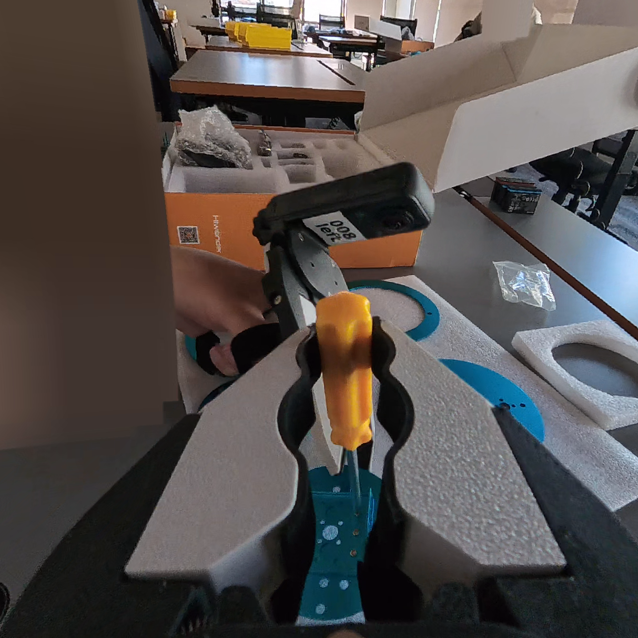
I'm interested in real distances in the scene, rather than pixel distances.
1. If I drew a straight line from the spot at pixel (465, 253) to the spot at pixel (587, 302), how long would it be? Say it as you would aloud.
sixteen centimetres
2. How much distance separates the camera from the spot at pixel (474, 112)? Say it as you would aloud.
forty-four centimetres
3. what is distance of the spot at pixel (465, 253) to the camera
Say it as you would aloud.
fifty-six centimetres
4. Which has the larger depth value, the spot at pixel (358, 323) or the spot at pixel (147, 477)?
the spot at pixel (358, 323)
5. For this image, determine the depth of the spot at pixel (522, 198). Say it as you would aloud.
seventy centimetres
